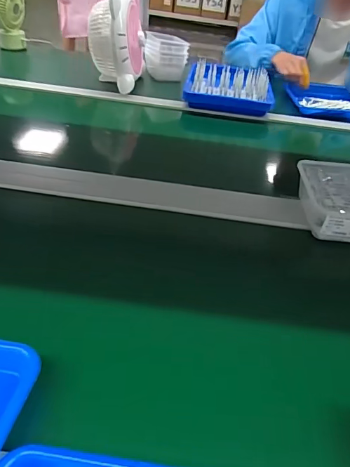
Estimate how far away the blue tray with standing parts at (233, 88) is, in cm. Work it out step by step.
Endpoints: (183, 84), (274, 97)
Physical size ≈ 26.1 cm
Apparent size = √((274 - 183)² + (97 - 84)²) = 92 px
Focal length ≈ 390 px
Distance from the camera = focal length · physical size / apparent size = 390 · 26.1 / 92 = 110.6 cm
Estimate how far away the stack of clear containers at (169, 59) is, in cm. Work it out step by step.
Endpoints: (166, 34), (166, 81)
Physical size ≈ 15.6 cm
Apparent size = 81 - 34 = 47 px
Distance from the camera = focal length · physical size / apparent size = 390 · 15.6 / 47 = 129.4 cm
